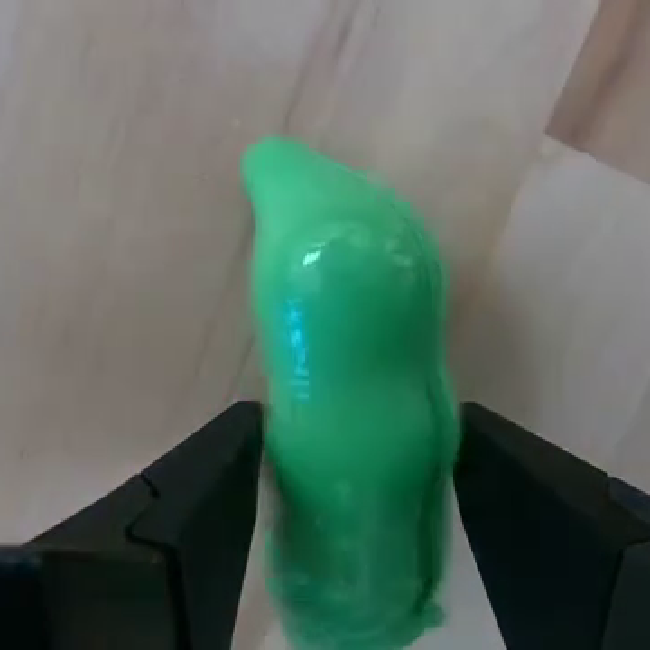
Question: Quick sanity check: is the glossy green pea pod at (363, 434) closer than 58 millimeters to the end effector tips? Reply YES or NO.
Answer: YES

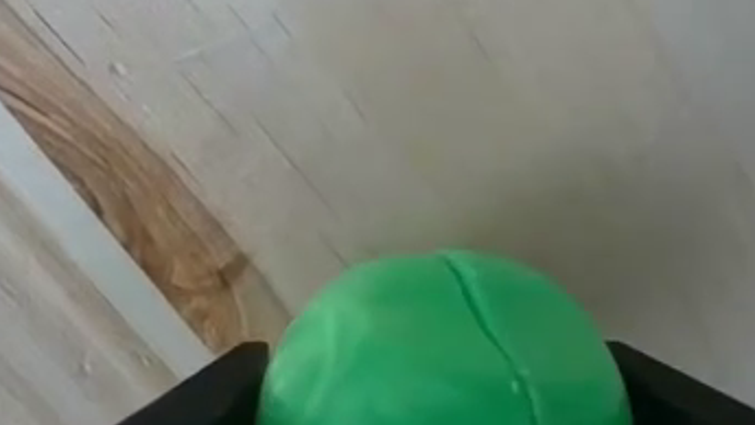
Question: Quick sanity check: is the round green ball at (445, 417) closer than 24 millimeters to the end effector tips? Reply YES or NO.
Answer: NO

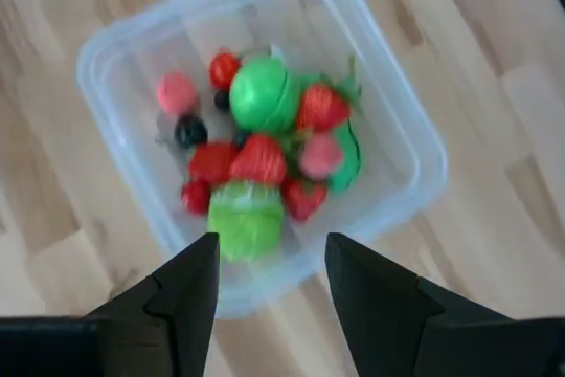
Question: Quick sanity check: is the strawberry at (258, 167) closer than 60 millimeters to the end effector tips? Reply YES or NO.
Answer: NO

